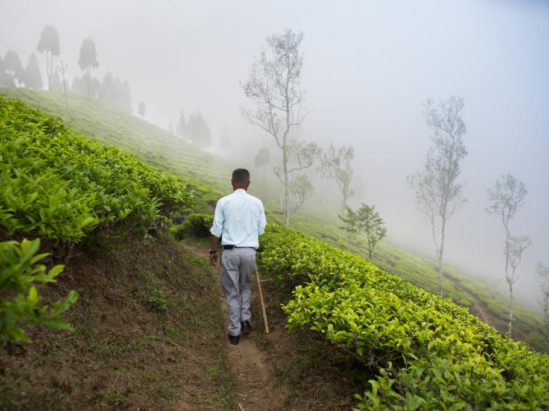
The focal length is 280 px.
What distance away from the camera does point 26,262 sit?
1.68m

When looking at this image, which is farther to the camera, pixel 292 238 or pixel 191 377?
pixel 292 238

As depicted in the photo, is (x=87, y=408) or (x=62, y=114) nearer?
(x=87, y=408)

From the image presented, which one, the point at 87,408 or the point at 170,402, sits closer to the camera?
the point at 87,408

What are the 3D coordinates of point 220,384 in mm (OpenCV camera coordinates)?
(-731, 2445, 3801)

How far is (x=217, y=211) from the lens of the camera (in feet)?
16.3

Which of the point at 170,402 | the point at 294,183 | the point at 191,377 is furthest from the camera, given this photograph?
the point at 294,183

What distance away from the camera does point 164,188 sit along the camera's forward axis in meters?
5.51

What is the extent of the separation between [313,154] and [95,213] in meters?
27.8

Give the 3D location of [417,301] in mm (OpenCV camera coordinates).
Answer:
(2702, 1820, 5346)

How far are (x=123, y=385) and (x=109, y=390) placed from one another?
0.17 m

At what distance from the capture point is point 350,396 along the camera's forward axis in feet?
11.3

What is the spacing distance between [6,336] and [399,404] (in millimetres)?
2879

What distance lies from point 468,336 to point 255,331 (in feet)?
11.1

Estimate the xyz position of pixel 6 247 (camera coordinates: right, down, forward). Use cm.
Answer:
(-150, 23, 154)

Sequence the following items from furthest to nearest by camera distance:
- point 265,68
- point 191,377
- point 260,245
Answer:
point 265,68, point 260,245, point 191,377

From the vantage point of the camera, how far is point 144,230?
4411 mm

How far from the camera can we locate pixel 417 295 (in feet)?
18.3

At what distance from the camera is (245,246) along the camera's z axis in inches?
192

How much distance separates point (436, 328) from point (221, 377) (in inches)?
116

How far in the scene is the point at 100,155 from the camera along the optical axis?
4902mm

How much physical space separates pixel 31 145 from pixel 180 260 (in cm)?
343

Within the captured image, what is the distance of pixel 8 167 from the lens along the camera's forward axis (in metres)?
2.84
